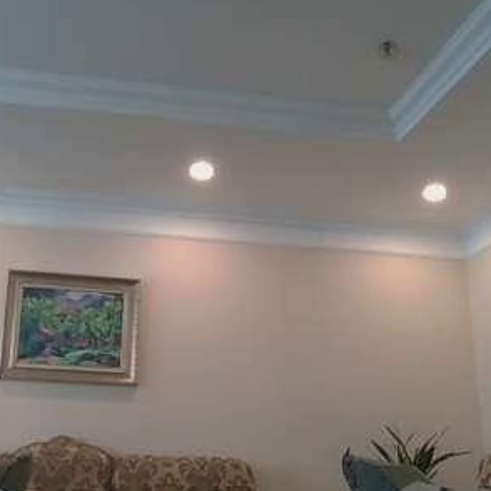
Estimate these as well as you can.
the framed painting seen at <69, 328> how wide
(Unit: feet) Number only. 2.5
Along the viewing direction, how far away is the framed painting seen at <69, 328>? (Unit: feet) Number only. 12.5
